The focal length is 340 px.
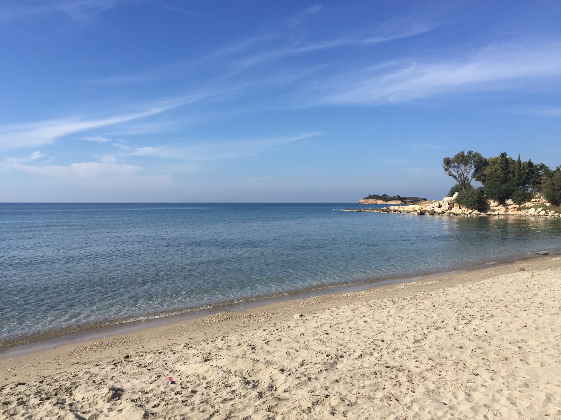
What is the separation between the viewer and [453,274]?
17.5 meters

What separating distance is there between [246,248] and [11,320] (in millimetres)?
16990

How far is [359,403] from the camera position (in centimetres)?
530

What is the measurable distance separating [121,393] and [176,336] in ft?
12.7

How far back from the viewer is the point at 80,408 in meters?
5.38

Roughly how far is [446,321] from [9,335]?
12.4 meters

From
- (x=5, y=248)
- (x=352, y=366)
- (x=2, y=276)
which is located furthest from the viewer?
(x=5, y=248)

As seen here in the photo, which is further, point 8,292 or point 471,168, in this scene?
point 471,168

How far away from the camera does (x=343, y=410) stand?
5098 millimetres

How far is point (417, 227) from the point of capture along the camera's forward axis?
45.2m

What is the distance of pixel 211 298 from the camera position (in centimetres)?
1362

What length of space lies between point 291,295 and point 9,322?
9770mm

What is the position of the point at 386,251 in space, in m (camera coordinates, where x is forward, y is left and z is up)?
(24.78, -7.76, -3.03)

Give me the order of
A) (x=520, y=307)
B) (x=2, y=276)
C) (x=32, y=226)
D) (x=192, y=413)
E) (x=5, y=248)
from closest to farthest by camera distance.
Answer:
(x=192, y=413)
(x=520, y=307)
(x=2, y=276)
(x=5, y=248)
(x=32, y=226)

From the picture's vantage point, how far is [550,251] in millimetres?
24375

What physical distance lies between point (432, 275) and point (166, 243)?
22.2 m

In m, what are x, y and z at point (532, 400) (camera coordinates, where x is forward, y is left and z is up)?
(5.21, -3.86, -2.92)

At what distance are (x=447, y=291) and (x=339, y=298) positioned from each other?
13.3ft

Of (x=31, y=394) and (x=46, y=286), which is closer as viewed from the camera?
(x=31, y=394)

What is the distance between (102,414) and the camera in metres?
5.18

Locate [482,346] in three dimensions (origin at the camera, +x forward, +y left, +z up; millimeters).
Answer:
(7219, -4295, -2909)

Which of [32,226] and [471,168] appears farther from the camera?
[471,168]

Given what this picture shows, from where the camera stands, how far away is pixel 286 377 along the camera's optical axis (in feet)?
20.3
